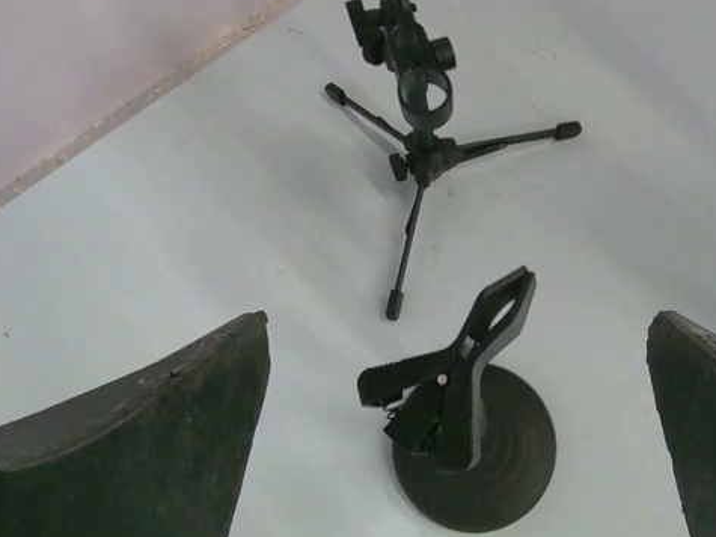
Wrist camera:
How far is the spot at pixel 128,195 from where the picture was taken? Roughly is fine.
572 millimeters.

Could you estimate how far the spot at pixel 422,489 is from the camera? Roughly is fine.
425 millimeters.

Where along the depth axis is the spot at pixel 691,121, counting from the camera? Roughly is fine.
487 millimeters.

Taking 1000 millimeters as the threshold, is the spot at pixel 293,263 beyond it from the camera? Yes or no?
No.

How much distance lies between the spot at pixel 383,11 and the spot at pixel 691,121, point to point? Roughly is fine.
295 millimeters.

